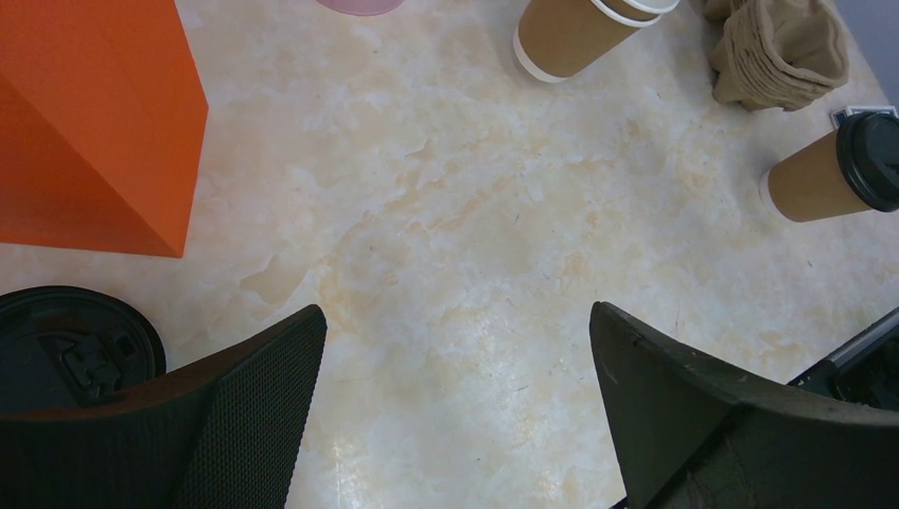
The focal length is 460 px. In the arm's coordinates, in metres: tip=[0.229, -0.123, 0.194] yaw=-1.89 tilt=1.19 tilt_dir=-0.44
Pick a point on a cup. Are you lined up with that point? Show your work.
Cup: at (834, 180)
Spot straight below the gripper: (378, 358)
Offset right in the image ≈ 0.380 m
Offset up in the image ≈ 0.156 m
Image right, in the arm's axes = (cos(yaw), sin(yaw)) = (cos(-1.89), sin(-1.89)) = (-0.314, -0.949)
Image up, in the arm's axes = (-sin(yaw), cos(yaw)) = (0.949, -0.314)
Move = offset right × image right + offset up × image up = 0.380 × (-0.314, -0.949) + 0.156 × (0.949, -0.314) = (0.029, -0.410) m
New position = tip + move = (0.229, -0.123) + (0.029, -0.410) = (0.258, -0.533) m
Length of the move = √(0.029² + (-0.410)²) = 0.411 m
Lined up (within 0.02 m)? 0.411 ≥ 0.02, so no
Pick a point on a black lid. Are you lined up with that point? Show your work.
Black lid: at (869, 132)
Spot straight below the gripper: (378, 358)
Offset right in the image ≈ 0.392 m
Offset up in the image ≈ 0.190 m
Image right, in the arm's axes = (cos(yaw), sin(yaw)) = (cos(-1.89), sin(-1.89)) = (-0.314, -0.949)
Image up, in the arm's axes = (-sin(yaw), cos(yaw)) = (0.949, -0.314)
Move = offset right × image right + offset up × image up = 0.392 × (-0.314, -0.949) + 0.190 × (0.949, -0.314) = (0.057, -0.432) m
New position = tip + move = (0.229, -0.123) + (0.057, -0.432) = (0.286, -0.555) m
Length of the move = √(0.057² + (-0.432)²) = 0.436 m
Lined up (within 0.02 m)? 0.436 ≥ 0.02, so no
